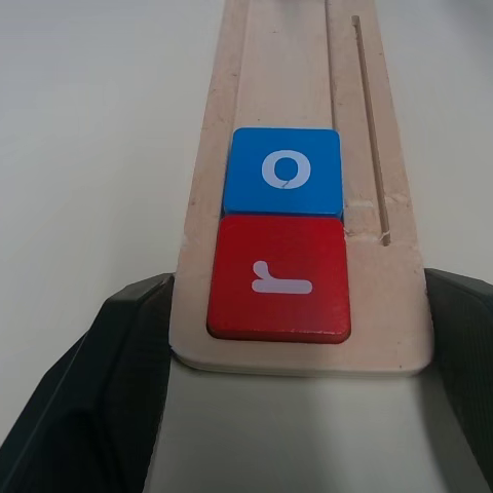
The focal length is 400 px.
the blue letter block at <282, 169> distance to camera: 11.3 centimetres
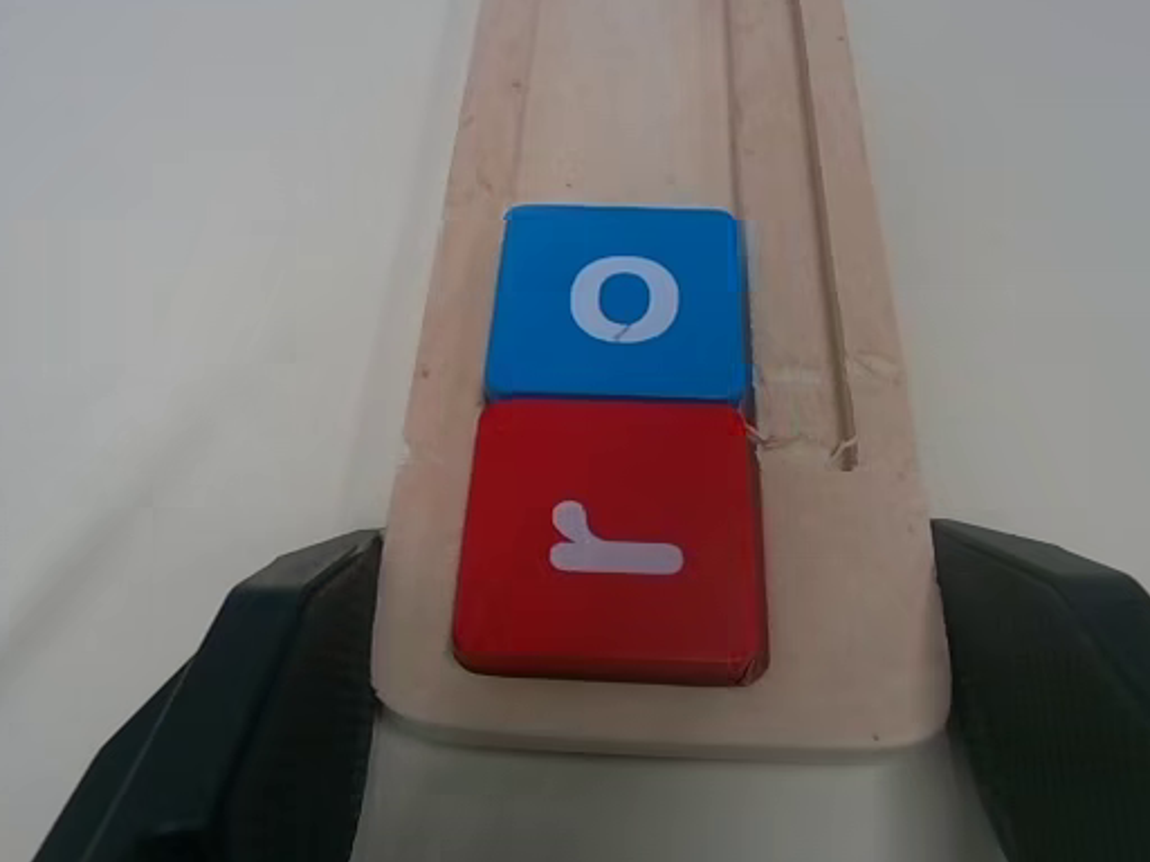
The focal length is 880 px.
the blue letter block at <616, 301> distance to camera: 11.1 centimetres
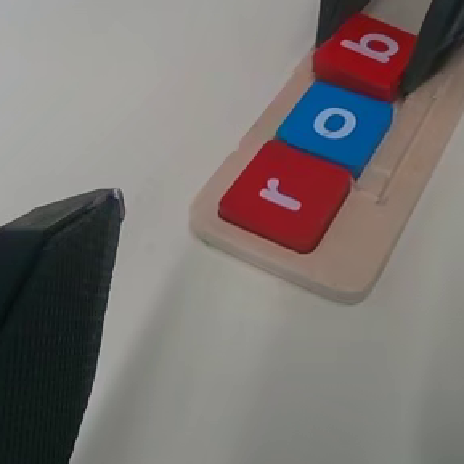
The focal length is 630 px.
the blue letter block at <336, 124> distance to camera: 21.6 centimetres
